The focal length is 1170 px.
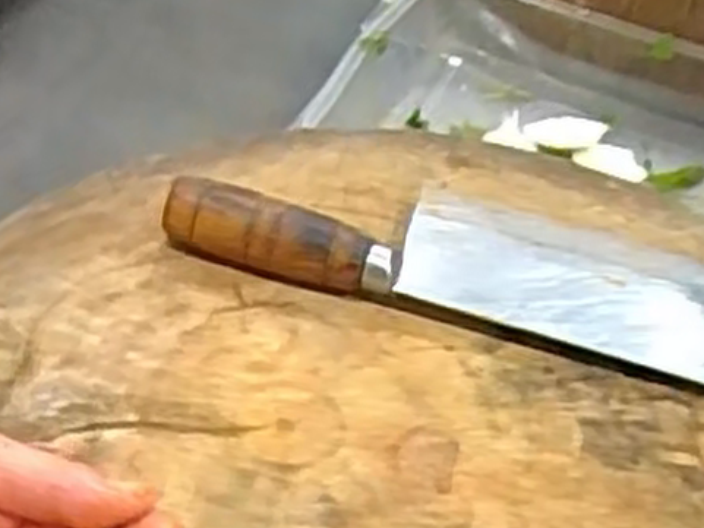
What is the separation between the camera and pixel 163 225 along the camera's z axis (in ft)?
1.718

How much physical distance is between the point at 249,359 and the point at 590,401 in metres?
0.143

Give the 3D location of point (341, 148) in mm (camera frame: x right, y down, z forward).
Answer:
(-5, -59, 600)

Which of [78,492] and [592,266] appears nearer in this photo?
[78,492]

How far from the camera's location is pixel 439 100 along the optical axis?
85.0cm

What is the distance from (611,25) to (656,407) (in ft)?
1.364

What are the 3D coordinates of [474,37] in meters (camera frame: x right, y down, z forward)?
(0.092, -0.170, 0.874)

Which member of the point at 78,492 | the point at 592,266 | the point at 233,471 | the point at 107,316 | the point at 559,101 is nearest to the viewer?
the point at 78,492

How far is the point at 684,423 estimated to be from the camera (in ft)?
1.615

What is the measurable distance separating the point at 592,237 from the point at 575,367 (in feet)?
0.274

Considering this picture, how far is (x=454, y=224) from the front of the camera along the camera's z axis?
55.8 cm

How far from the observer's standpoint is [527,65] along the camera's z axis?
0.862 meters

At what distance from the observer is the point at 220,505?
42.7 cm

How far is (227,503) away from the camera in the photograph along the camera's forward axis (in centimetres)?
42.8

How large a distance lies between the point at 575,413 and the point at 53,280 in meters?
0.228

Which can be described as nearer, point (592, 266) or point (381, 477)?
point (381, 477)

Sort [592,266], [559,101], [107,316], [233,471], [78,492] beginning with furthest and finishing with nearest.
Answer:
[559,101] → [592,266] → [107,316] → [233,471] → [78,492]

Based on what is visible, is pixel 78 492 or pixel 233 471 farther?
pixel 233 471

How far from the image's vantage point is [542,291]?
527 millimetres

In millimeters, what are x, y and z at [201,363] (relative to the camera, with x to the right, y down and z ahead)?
(-61, 40, 479)

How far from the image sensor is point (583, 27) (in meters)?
0.846

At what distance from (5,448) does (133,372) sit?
121mm

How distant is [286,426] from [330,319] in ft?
0.218
